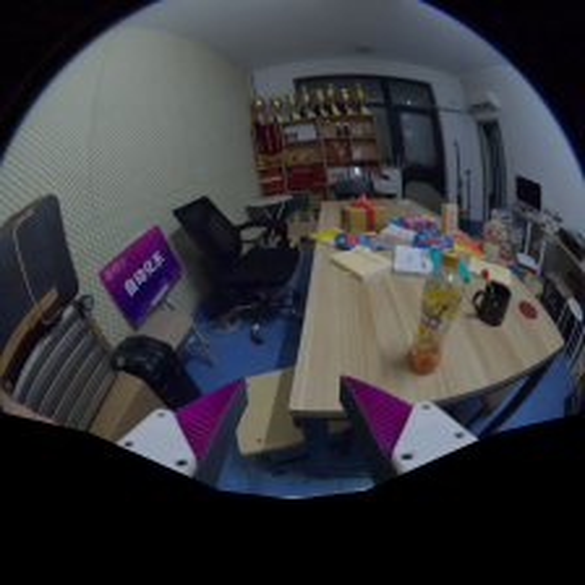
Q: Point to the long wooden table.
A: [353, 327]
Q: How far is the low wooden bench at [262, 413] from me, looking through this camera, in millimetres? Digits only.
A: 637
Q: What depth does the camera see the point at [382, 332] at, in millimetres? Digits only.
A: 469
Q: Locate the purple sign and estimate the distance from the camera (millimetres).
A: [139, 272], 1137 mm
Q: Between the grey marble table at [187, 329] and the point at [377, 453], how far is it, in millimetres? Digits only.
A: grey marble table not found
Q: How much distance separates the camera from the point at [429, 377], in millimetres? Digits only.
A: 347
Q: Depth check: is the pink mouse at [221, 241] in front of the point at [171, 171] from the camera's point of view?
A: not in this picture
